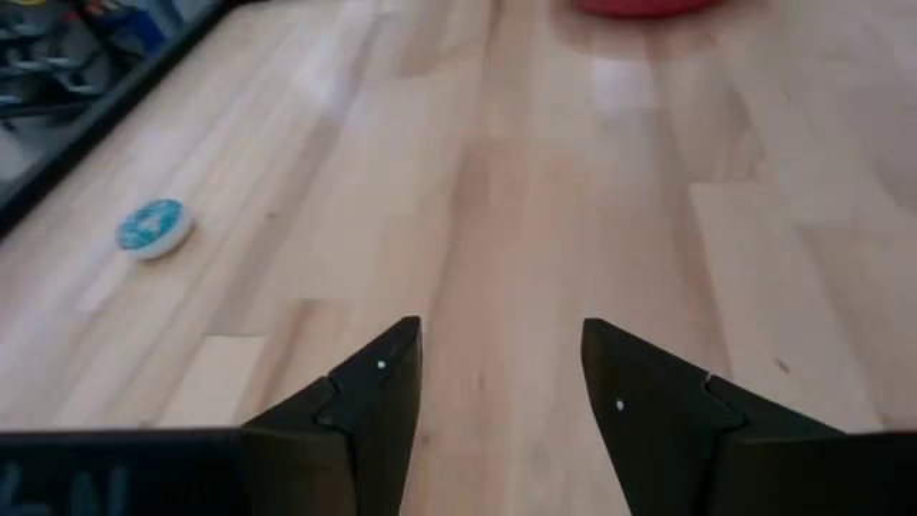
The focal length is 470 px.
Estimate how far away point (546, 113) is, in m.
0.332
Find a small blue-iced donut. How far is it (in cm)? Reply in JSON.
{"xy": [154, 230], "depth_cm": 31.2}
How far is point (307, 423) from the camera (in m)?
0.060
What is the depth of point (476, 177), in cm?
30.3
